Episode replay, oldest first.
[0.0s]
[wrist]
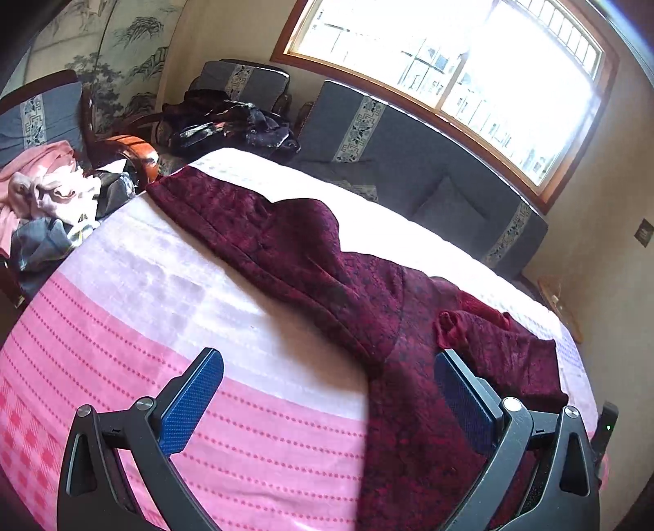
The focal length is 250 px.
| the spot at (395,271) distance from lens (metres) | 0.354 |
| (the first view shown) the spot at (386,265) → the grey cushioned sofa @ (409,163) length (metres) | 1.029 |
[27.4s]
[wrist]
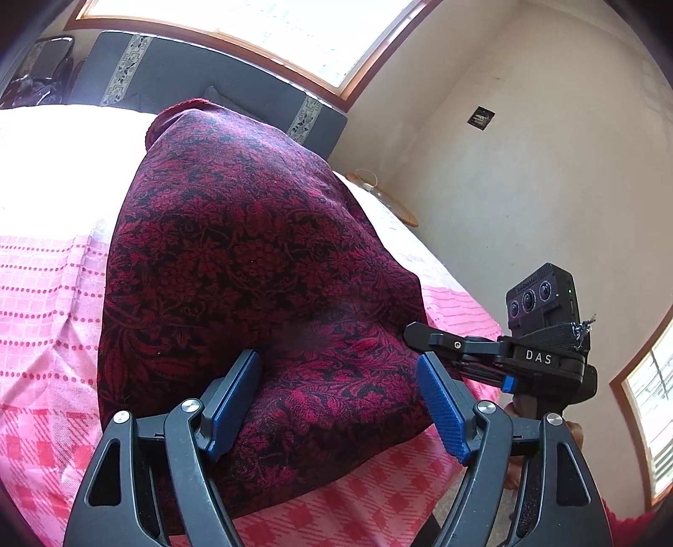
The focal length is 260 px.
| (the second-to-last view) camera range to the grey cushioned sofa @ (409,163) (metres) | 1.151 |
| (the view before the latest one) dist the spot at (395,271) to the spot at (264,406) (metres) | 0.254 |
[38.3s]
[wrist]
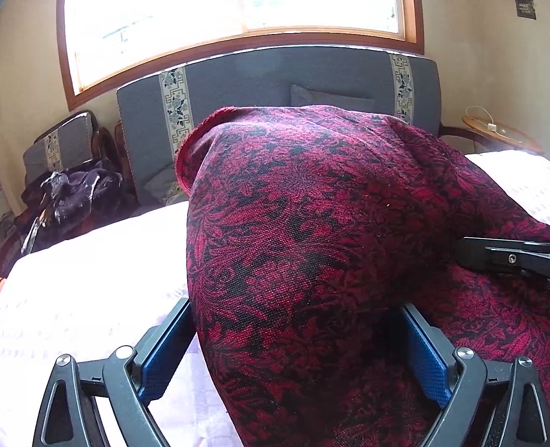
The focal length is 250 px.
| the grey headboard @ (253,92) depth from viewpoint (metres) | 0.926 |
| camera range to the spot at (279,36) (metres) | 0.990 |
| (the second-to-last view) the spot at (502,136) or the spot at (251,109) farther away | spot at (502,136) |
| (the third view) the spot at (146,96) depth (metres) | 0.865 |
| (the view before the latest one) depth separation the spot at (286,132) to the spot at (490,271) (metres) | 0.239 |
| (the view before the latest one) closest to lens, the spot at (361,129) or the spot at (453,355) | spot at (453,355) |
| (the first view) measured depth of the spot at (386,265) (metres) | 0.354 |
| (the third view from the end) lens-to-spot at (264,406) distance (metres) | 0.181 |
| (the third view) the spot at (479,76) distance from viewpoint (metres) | 1.128 |
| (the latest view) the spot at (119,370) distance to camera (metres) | 0.058 |
